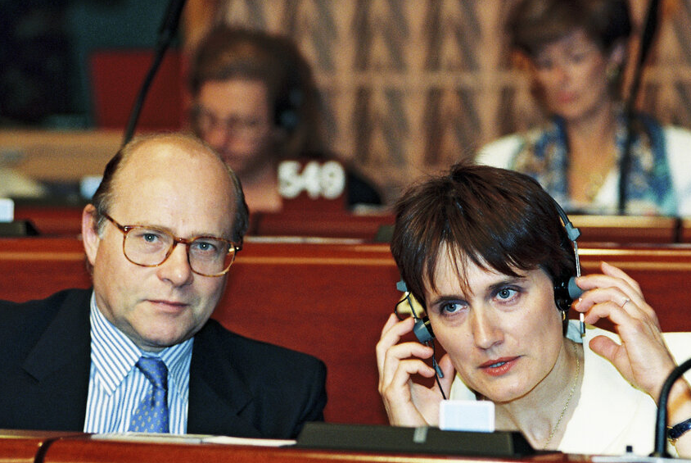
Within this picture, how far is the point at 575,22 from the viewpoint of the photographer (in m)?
7.31

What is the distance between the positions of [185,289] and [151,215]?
0.47 feet

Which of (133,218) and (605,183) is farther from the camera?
(605,183)

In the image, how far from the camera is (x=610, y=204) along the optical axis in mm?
7334

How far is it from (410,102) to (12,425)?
5.67 meters

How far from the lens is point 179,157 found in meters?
4.26

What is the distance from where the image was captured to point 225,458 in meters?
2.37

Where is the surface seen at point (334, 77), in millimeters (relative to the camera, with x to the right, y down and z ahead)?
(-42, -584, 9720)

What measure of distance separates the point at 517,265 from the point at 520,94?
5956 mm

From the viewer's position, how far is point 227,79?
25.3 ft

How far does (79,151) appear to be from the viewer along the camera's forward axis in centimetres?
1039

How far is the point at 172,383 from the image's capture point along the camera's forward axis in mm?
4301

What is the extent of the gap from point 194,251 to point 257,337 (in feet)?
1.40

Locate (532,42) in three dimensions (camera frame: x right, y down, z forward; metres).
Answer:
(0.54, -0.55, 7.41)

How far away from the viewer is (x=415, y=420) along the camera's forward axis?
3892 millimetres

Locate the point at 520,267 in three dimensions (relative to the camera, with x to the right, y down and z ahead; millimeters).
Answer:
(247, 51, 3609)

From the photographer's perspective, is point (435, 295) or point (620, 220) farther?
point (620, 220)

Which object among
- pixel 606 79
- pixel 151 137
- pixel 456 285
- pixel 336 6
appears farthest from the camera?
pixel 336 6

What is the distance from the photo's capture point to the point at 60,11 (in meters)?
11.3

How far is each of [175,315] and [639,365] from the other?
87 cm

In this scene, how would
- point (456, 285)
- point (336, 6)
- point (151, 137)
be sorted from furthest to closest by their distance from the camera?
point (336, 6)
point (151, 137)
point (456, 285)

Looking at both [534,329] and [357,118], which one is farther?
[357,118]

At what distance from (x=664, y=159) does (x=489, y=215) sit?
387 centimetres
